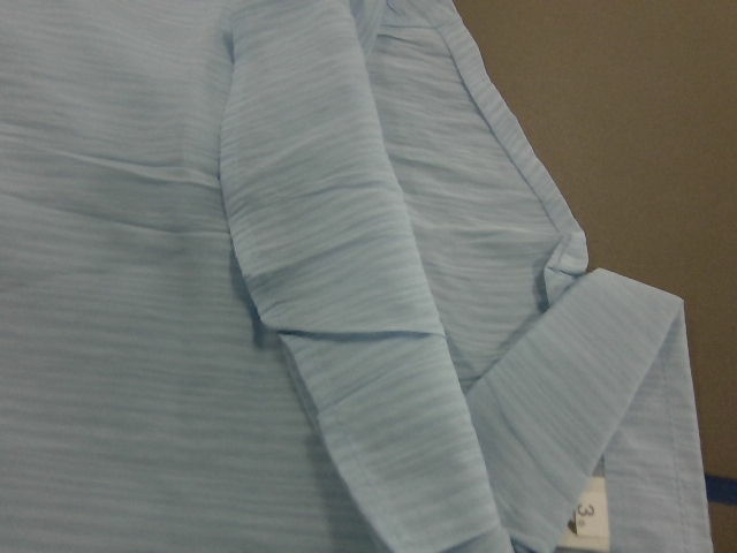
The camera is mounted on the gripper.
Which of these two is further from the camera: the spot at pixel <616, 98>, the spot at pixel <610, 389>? spot at pixel <616, 98>
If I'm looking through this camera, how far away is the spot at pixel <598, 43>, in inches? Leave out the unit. 11.7
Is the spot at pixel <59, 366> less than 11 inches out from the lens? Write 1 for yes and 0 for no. 1
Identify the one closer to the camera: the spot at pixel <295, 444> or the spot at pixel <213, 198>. spot at pixel <295, 444>
